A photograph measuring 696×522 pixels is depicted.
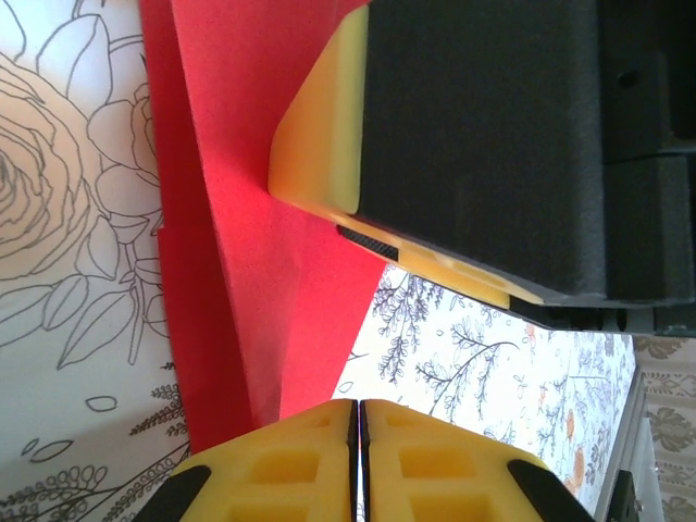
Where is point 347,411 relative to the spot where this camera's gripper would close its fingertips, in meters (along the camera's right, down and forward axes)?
(-0.003, -0.005, -0.012)

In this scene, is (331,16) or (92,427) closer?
(92,427)

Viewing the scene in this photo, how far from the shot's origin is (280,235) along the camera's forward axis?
0.352 feet

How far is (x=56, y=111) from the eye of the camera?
79mm

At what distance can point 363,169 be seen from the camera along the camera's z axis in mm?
67

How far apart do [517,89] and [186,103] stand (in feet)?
0.23

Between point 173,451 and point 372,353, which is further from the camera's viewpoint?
point 372,353

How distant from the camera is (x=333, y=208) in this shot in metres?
0.07

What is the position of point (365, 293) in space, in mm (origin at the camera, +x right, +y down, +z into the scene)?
(5, 10, 141)

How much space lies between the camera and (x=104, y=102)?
0.09m

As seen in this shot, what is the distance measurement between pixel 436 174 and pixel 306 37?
8.6 cm

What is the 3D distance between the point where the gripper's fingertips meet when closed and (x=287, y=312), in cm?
3.3

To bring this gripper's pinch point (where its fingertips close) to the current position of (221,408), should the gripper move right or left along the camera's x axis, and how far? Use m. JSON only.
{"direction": "left", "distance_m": 0.032}

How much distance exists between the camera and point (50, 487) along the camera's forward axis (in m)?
0.07

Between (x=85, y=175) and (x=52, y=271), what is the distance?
0.02 m

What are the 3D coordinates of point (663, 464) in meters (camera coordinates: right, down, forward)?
(0.448, 0.292, 0.602)

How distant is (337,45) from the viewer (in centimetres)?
7.1

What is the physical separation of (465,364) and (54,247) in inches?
6.59

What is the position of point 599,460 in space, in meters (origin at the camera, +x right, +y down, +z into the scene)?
(0.222, 0.178, 0.375)

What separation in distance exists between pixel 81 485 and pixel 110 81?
0.08 m

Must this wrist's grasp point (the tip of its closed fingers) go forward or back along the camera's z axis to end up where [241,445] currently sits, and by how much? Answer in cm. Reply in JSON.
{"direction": "back", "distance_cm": 2.4}

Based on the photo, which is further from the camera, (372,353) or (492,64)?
(372,353)

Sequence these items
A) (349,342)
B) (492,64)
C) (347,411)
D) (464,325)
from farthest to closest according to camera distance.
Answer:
(464,325) > (349,342) > (347,411) > (492,64)

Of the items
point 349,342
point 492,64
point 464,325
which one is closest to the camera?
point 492,64

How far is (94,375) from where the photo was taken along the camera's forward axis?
80mm

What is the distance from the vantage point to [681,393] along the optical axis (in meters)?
0.57
